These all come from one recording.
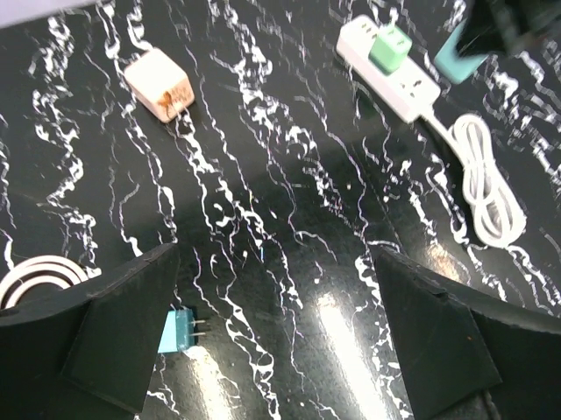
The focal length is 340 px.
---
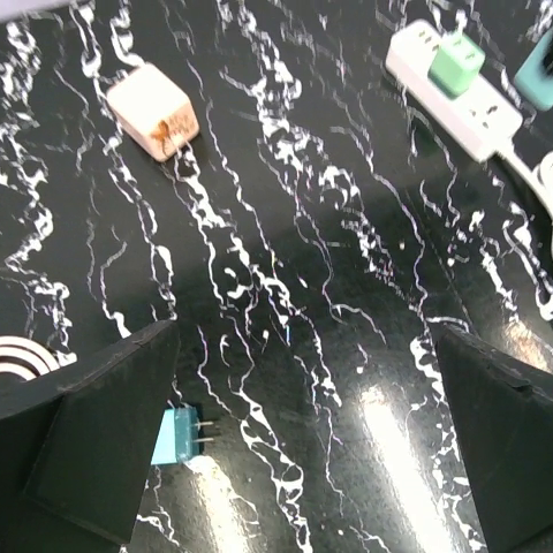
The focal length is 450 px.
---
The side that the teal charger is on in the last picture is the right.
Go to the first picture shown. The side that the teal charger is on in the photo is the right.
